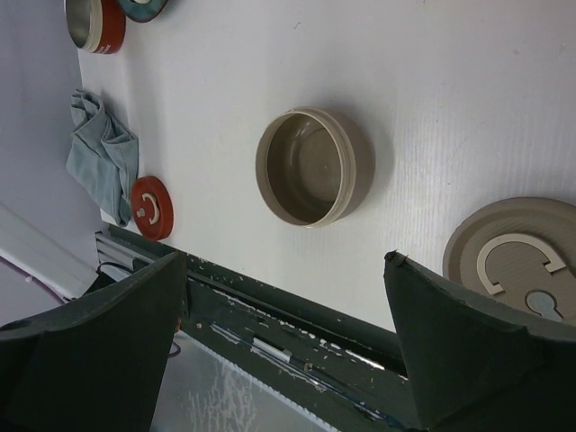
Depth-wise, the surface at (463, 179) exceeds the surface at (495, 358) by 0.213m.
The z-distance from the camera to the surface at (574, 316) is 0.236m.
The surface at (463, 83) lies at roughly 0.270m from the camera.
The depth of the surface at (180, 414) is 0.729m.
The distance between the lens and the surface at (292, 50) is 0.370m.
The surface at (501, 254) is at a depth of 0.259m.
